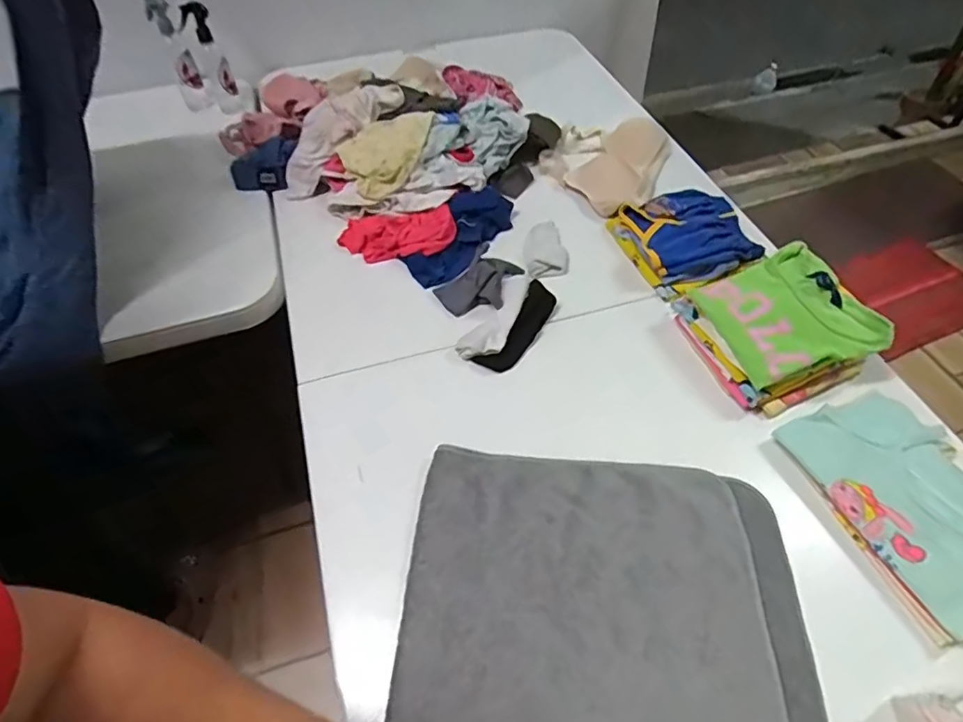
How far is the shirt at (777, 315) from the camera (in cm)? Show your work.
Edge pixels: (748, 379), (884, 316)
Real size ~ 19.0 cm
Size in pixels = sqrt((884 - 748)**2 + (379 - 316)**2) = 150 px
Focal length ~ 550 px
Distance = focal length * real size / size in pixels = 550 * 19.0 / 150 = 69.7 cm
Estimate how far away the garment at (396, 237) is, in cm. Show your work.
Edge pixels: (337, 244), (456, 226)
Real size ~ 18.8 cm
Size in pixels = sqrt((456 - 337)**2 + (244 - 226)**2) = 120 px
Distance = focal length * real size / size in pixels = 550 * 18.8 / 120 = 86.2 cm
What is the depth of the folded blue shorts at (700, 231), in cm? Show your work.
Edge pixels: (641, 255), (735, 212)
Real size ~ 15.9 cm
Size in pixels = sqrt((735 - 641)**2 + (255 - 212)**2) = 103 px
Distance = focal length * real size / size in pixels = 550 * 15.9 / 103 = 84.9 cm
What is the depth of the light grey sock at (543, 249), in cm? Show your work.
Edge pixels: (546, 221), (546, 277)
Real size ~ 8.8 cm
Size in pixels = 277 - 221 = 56 px
Distance = focal length * real size / size in pixels = 550 * 8.8 / 56 = 86.4 cm
